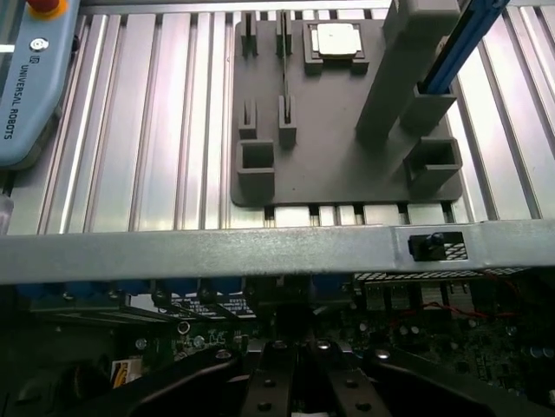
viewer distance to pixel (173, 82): 0.355 m
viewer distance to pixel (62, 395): 0.179 m
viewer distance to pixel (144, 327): 0.248 m
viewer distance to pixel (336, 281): 0.144 m
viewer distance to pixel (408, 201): 0.304 m
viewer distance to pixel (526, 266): 0.115 m
